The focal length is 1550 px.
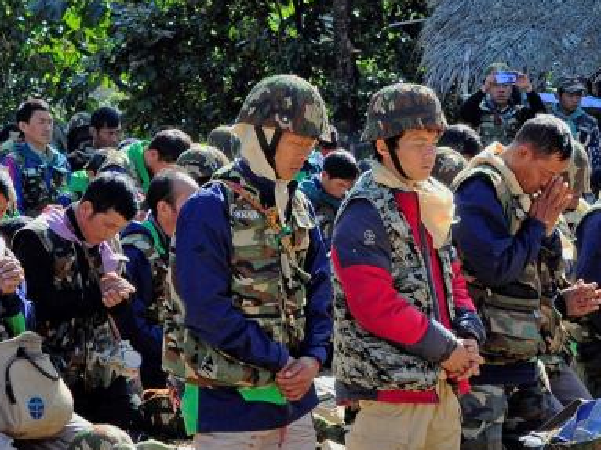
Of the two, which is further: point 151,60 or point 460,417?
point 151,60

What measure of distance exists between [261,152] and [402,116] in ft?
2.22

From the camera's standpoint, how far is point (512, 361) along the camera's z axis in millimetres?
8100

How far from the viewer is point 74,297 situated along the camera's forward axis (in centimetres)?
858

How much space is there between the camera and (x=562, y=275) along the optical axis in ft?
28.3

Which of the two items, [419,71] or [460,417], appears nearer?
[460,417]

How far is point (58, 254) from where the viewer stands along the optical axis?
8581 millimetres

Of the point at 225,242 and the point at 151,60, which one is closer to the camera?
the point at 225,242

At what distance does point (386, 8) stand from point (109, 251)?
1192 centimetres

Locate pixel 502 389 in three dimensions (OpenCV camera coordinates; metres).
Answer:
(1.06, 0.86, 8.04)

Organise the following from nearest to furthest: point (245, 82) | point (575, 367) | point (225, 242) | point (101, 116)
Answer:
point (225, 242), point (575, 367), point (101, 116), point (245, 82)

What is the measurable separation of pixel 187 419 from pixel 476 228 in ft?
6.13

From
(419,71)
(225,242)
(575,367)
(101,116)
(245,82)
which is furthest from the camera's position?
(245,82)

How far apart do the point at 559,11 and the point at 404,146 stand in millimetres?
9609

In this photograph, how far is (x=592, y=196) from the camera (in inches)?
616

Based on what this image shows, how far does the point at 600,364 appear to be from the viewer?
9.23m

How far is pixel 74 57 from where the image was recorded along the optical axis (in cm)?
2260

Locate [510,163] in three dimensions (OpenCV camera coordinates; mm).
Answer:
(1073, -312, 7861)

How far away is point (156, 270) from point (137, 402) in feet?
3.03

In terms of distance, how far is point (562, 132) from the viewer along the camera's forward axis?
771cm

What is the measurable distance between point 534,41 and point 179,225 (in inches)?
387

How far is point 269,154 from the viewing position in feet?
22.0

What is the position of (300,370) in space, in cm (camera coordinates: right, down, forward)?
(0, 63, 666)
